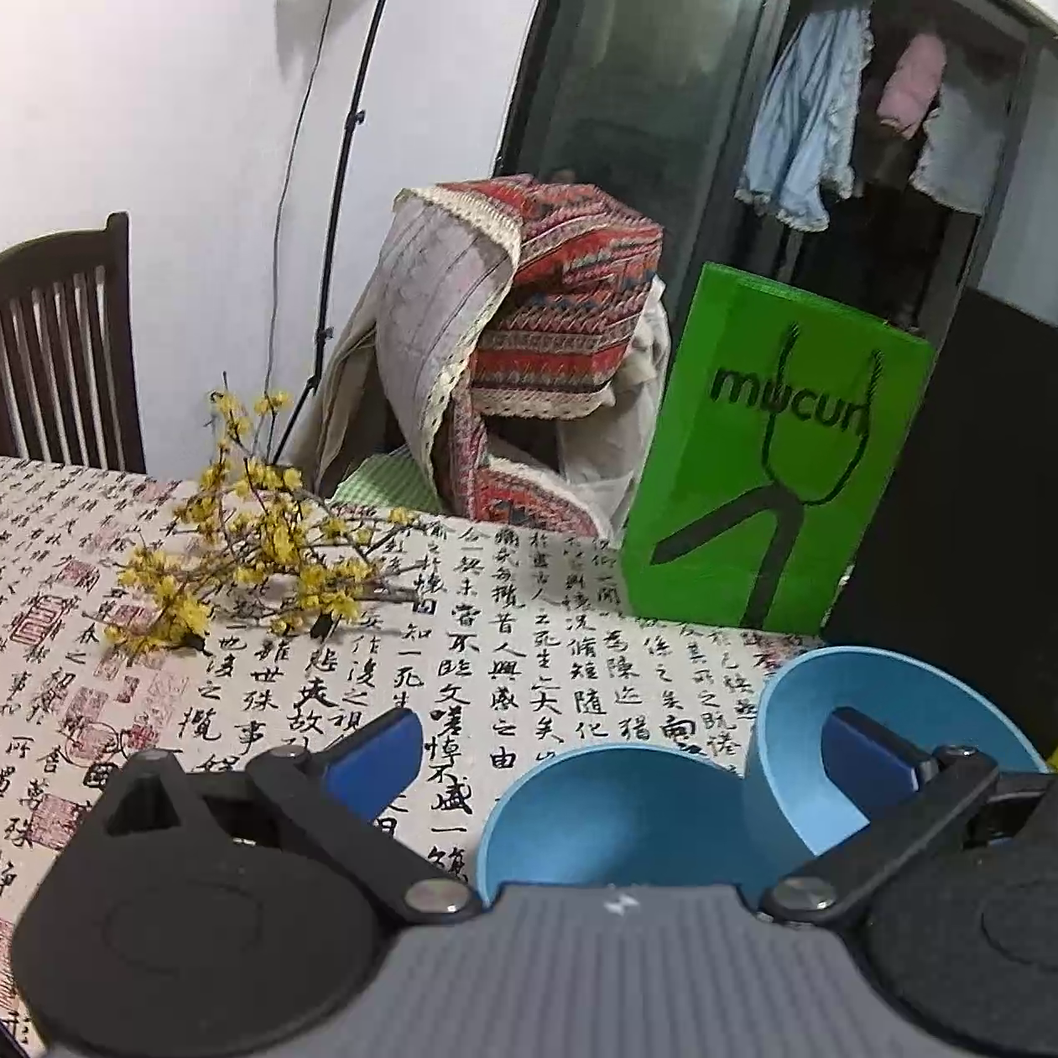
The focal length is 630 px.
> A person stands in front of the camera, facing it. Which of their hands, right or left, is farther from the green paper bag near (764,479)?
right
> Suppose a robot drags the green paper bag near (764,479) a little to the left. Relative to the image, is that toward the centre or away from the centre?
toward the centre
